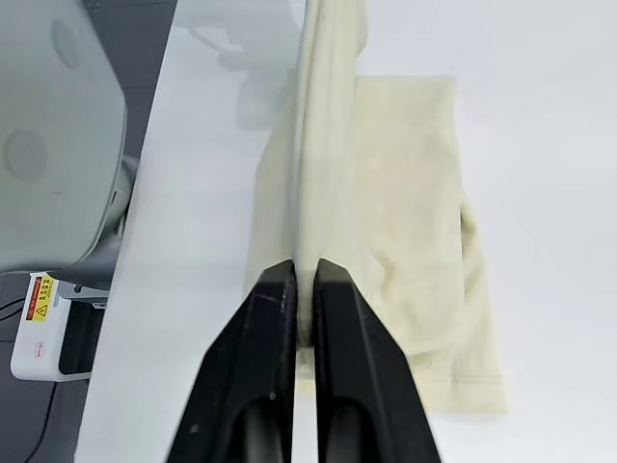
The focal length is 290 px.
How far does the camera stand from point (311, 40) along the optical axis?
0.101 meters

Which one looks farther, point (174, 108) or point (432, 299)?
point (174, 108)

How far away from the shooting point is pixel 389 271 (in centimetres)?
19.3

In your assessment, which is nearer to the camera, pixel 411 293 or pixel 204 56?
pixel 411 293

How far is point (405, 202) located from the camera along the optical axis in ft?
0.681

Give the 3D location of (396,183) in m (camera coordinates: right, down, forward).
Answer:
(0.065, -0.047, 0.212)

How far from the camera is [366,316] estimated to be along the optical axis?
0.067 meters

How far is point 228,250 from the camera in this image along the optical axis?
210 millimetres

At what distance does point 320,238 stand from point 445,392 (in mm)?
145

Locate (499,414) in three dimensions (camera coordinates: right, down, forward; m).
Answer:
(0.110, 0.095, 0.166)

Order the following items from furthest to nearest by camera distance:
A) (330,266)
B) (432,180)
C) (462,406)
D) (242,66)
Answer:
(242,66), (432,180), (462,406), (330,266)

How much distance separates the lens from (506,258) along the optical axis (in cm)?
19.9

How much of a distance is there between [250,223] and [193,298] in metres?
0.066

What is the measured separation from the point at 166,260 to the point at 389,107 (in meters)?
0.208

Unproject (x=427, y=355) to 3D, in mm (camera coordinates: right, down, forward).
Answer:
(73, 65, 177)

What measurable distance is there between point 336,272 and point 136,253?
0.189 metres

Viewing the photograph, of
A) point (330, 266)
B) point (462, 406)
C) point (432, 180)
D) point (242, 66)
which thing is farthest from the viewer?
point (242, 66)

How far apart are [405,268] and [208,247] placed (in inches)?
5.44

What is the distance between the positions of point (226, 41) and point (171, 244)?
0.206m

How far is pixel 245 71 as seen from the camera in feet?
0.876

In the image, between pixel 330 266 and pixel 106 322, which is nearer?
pixel 330 266

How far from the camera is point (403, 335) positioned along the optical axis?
0.179 meters

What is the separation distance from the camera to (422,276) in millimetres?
190
